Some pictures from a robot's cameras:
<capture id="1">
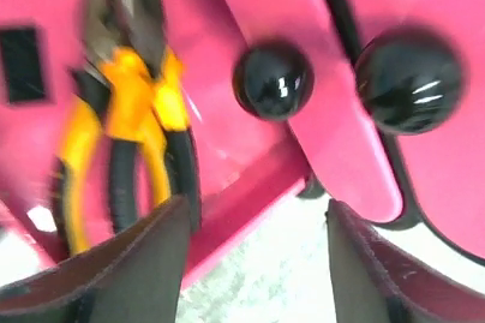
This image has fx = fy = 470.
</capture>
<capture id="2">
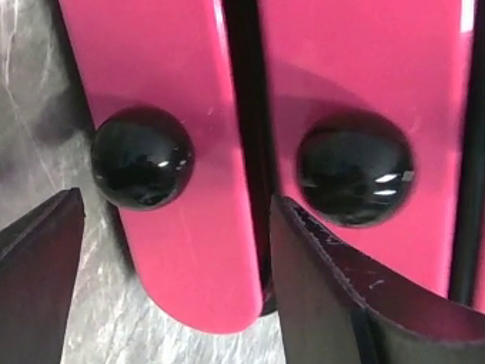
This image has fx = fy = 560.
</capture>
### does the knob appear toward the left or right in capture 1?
right

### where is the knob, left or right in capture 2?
left

